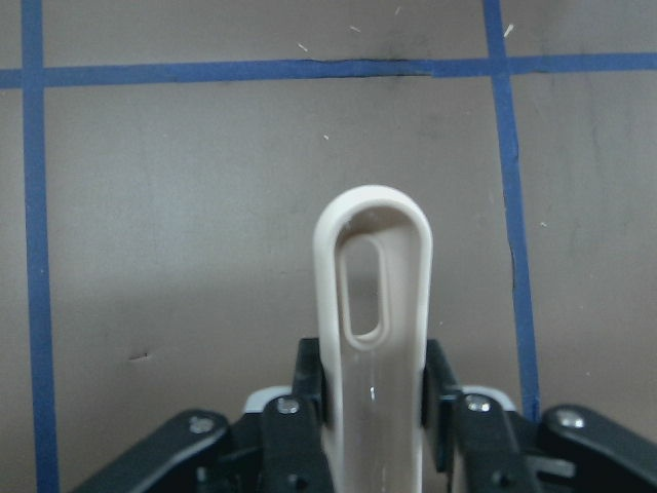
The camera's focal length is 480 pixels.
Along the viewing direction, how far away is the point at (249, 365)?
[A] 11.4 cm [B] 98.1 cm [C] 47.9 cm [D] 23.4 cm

D

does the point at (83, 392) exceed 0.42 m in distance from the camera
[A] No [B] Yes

A

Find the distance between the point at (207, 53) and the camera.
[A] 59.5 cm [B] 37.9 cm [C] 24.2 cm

C

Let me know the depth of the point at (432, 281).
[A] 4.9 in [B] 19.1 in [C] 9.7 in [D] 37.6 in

C

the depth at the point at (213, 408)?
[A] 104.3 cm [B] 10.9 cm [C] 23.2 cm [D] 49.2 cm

C

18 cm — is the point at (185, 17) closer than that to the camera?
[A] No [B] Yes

A

